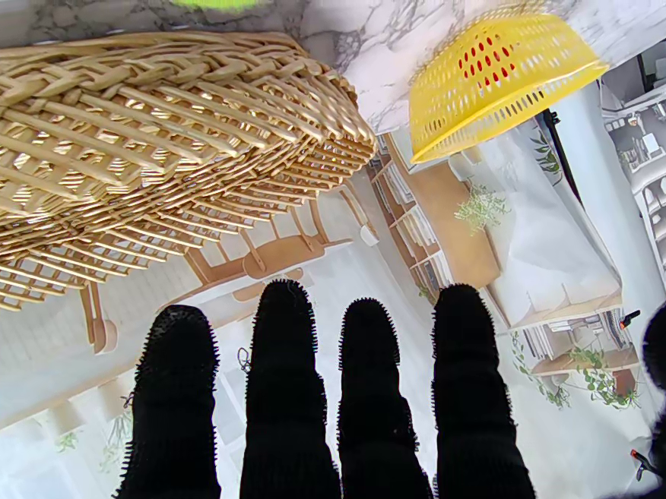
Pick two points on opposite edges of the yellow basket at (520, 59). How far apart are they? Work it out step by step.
Actual span ≈ 15.1 cm
Edges: (410, 122), (571, 29)
Span in the image = sqrt((571 - 410)^2 + (122 - 29)^2) = 186 px
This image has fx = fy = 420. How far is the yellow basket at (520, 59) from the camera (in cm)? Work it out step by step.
Distance from the camera = focal length * actual span / span in the image = 420 * 15.1 / 186 = 34.1 cm
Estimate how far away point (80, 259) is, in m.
0.32
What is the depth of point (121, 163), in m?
0.15
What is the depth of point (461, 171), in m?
1.12
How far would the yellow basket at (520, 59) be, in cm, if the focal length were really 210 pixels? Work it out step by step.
Distance from the camera = focal length * actual span / span in the image = 210 * 15.1 / 186 = 17.0 cm
